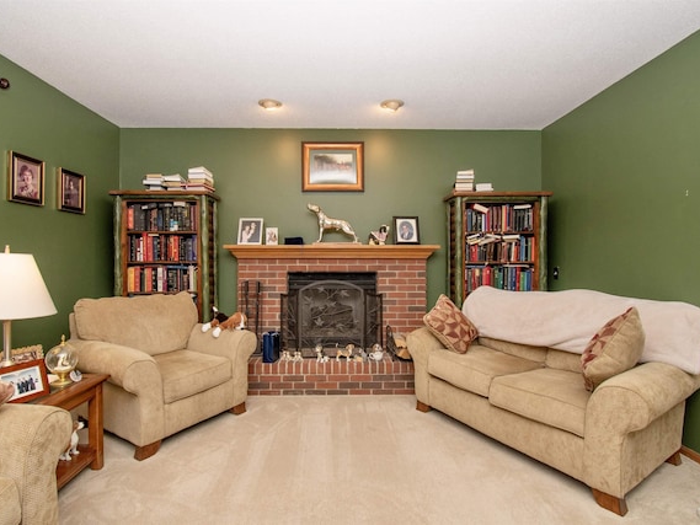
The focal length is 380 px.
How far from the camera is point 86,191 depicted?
10.5 feet

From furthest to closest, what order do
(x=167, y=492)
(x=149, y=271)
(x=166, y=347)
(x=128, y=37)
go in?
(x=149, y=271) > (x=166, y=347) > (x=128, y=37) > (x=167, y=492)

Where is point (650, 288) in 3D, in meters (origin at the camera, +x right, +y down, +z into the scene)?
(2.00, 0.17, 2.59)

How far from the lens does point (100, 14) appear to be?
1.97m

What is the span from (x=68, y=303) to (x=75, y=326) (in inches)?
28.0

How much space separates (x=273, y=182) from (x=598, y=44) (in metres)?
2.75

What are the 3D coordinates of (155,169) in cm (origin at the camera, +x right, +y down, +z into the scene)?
(-195, -94, 371)

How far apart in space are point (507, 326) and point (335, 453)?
5.04ft

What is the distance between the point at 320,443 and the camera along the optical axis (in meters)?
2.29

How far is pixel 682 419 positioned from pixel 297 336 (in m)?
2.77

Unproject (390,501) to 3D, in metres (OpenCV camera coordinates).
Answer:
(0.19, 1.11, 1.76)

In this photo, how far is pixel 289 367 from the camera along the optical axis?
3.13m

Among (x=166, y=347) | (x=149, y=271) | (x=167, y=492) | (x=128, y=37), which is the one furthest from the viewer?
(x=149, y=271)

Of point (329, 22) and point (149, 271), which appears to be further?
point (149, 271)

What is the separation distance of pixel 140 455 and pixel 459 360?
2012 mm

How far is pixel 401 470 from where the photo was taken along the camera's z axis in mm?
2011

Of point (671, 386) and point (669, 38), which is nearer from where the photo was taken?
point (671, 386)

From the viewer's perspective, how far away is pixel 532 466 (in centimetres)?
209

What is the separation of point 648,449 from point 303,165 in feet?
10.8

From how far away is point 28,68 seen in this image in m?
2.53

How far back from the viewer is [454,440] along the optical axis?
2364 mm

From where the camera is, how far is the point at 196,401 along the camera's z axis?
2.37 m

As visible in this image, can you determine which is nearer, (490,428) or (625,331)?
(625,331)
